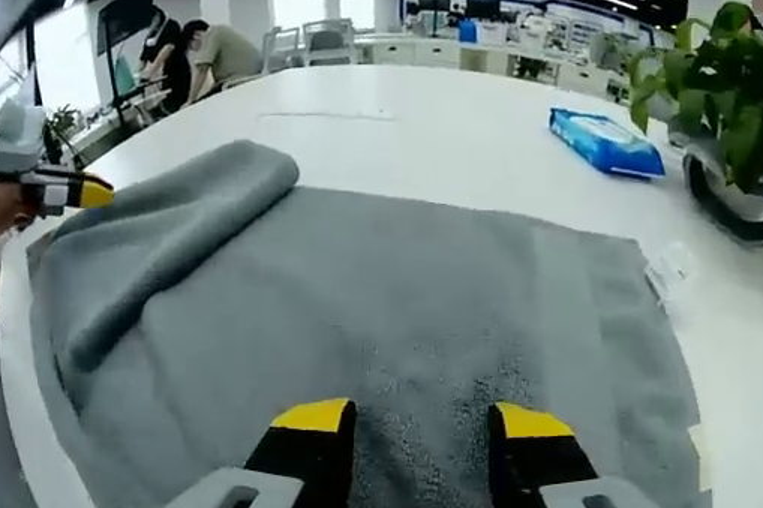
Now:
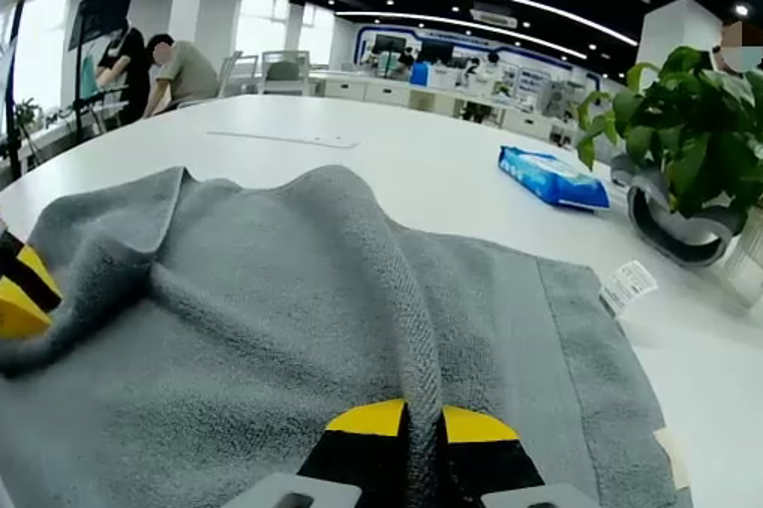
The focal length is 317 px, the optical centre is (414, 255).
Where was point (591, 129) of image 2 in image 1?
[643, 90]
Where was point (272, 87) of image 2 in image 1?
[317, 57]
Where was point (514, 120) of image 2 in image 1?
[570, 74]
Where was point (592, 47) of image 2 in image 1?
out of view
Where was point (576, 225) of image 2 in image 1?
[629, 194]
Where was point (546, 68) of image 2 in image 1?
[597, 19]
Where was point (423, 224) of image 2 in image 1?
[470, 199]
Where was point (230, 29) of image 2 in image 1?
[265, 6]
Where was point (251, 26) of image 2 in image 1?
[287, 0]
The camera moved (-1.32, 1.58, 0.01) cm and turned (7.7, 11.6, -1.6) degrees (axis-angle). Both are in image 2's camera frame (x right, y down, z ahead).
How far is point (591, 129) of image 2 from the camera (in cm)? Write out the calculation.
Same point in image 1: (643, 90)
Lens distortion: too large to triangulate
Depth by eye ≈ 39.9 cm
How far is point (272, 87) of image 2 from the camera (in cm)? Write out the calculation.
Same point in image 1: (317, 57)
Lens distortion: too large to triangulate
Depth by eye ≈ 215.5 cm
